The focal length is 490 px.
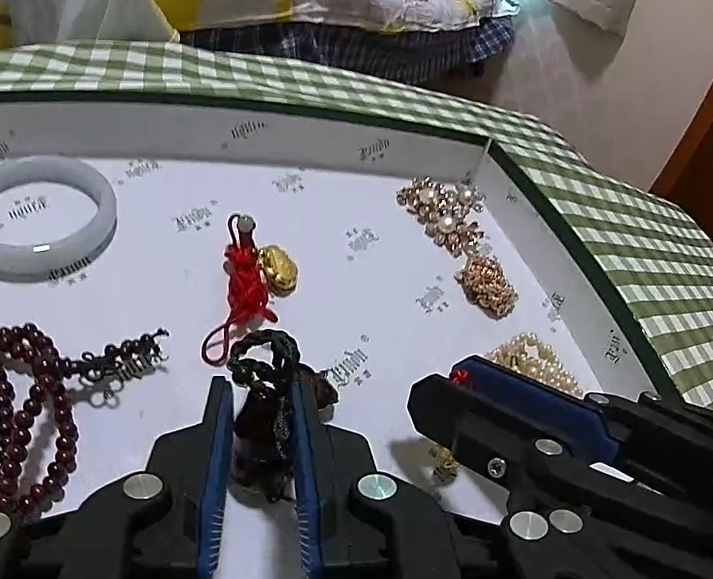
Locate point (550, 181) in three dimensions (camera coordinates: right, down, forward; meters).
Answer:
(0.157, -0.083, 0.363)

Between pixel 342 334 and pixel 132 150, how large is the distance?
13.2cm

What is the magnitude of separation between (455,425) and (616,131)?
5.462 ft

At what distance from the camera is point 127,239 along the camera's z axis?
0.580 feet

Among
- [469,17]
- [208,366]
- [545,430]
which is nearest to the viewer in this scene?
[545,430]

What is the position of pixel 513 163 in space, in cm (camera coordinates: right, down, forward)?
(9.4, -7.2, 27.3)

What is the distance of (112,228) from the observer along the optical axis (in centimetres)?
17.7

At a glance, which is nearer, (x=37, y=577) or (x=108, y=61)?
(x=37, y=577)

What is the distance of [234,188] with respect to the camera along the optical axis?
0.726 ft

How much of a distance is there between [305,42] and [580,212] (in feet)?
1.242

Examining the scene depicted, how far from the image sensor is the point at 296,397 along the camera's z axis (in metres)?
0.110

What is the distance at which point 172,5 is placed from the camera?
1.165ft

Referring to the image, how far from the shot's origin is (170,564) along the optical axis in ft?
0.203

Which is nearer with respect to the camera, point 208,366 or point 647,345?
point 208,366

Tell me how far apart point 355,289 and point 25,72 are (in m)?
0.263

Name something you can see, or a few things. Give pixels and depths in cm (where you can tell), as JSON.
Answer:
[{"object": "dark corded pendant", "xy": [264, 436], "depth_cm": 12.1}, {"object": "white bangle", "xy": [37, 217]}, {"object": "red-and-gold charm", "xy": [256, 276], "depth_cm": 17.3}]

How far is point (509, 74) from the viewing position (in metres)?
1.516

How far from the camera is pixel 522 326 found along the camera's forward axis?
22.6 cm
